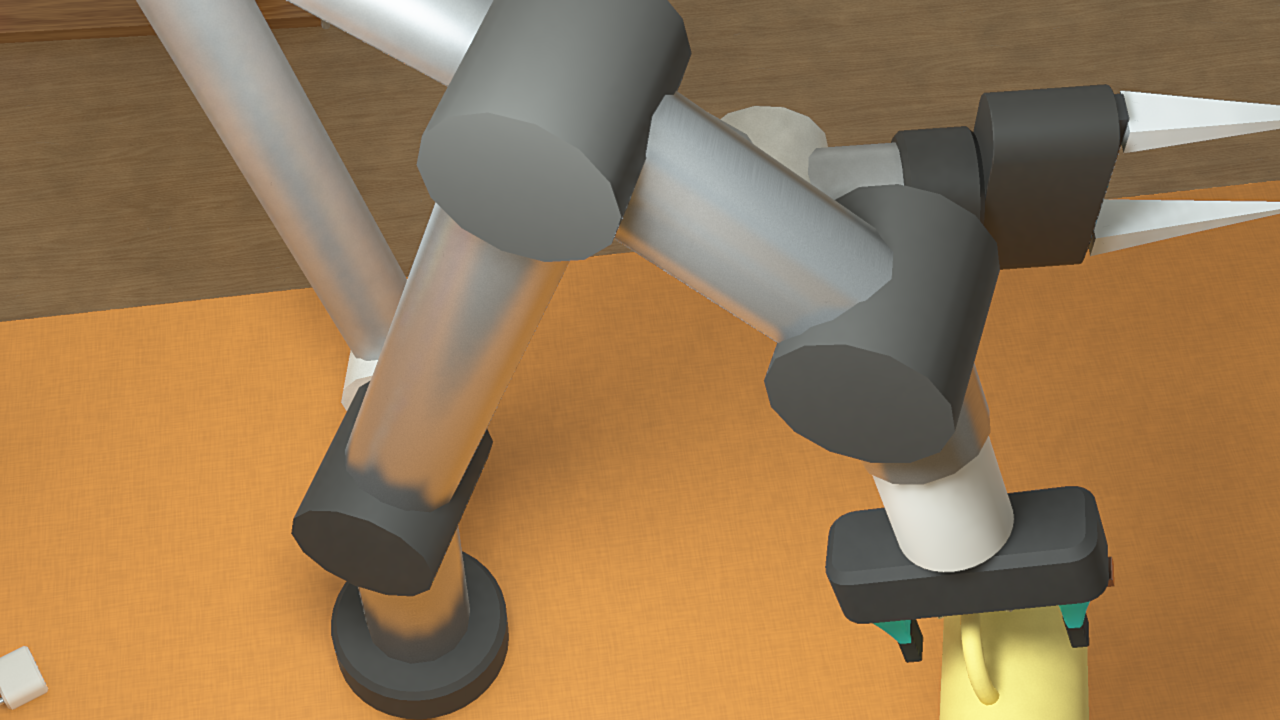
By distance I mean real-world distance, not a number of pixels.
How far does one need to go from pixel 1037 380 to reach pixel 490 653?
1.423ft

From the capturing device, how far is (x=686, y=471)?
1.28m

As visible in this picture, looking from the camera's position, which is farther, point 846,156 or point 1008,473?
point 1008,473

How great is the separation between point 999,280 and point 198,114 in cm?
121.7

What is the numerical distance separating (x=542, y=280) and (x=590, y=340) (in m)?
0.53

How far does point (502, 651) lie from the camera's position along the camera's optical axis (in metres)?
1.18

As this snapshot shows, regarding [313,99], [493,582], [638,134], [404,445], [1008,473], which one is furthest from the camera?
[313,99]

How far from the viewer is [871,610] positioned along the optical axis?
3.075 ft

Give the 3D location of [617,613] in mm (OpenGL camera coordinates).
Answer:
(-14, -162, -1223)

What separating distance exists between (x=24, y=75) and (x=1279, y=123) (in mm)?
1734

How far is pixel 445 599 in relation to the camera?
1116 mm

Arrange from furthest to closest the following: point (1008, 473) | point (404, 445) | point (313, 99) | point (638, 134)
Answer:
point (313, 99)
point (1008, 473)
point (404, 445)
point (638, 134)

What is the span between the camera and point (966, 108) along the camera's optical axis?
2.29 m

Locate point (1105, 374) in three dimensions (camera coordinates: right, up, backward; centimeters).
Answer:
(32.4, -1.0, -133.3)

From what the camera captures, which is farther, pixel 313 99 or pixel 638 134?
pixel 313 99

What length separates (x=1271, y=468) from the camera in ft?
4.23

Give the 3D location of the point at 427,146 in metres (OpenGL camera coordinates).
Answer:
(-0.081, 0.081, -0.727)

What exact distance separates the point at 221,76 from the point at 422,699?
0.40 meters

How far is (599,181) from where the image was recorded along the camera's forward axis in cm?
71.1

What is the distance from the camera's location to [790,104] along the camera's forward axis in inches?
90.36

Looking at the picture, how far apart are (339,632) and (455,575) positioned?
10.8 centimetres

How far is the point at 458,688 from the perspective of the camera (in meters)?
1.16

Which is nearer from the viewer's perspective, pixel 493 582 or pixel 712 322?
pixel 493 582
